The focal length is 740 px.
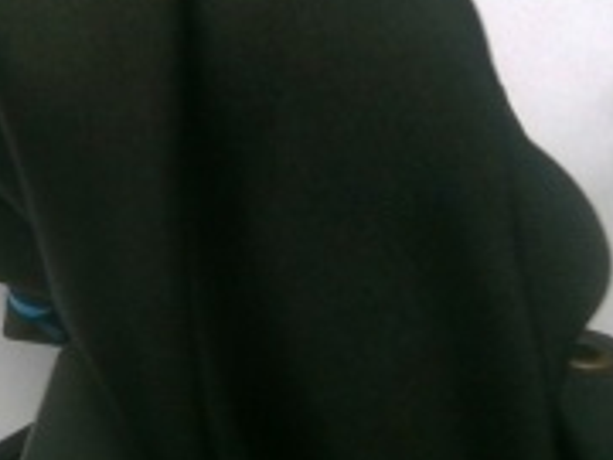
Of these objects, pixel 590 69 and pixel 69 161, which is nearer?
pixel 69 161

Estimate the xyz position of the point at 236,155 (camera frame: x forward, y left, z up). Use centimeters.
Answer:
(7.3, 0.7, 0.7)

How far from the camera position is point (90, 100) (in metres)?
0.072

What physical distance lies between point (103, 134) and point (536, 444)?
0.049 meters

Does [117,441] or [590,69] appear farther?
[590,69]

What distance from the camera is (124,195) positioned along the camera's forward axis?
0.231 feet

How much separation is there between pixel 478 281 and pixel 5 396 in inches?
5.58

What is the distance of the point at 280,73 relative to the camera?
7.2cm

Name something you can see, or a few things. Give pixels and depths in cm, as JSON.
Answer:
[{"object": "cloth", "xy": [257, 209], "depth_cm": 7.2}]

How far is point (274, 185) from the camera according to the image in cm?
7.2

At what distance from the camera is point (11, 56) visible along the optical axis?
73mm

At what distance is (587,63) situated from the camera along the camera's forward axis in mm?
250

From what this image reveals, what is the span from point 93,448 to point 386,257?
0.032 metres

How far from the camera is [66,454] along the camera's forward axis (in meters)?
0.064

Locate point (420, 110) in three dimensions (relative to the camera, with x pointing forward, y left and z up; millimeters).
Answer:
(71, -11, 11)

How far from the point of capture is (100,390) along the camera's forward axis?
0.071 metres

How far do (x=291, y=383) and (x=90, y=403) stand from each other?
0.065 ft

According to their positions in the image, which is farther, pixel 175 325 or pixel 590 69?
pixel 590 69
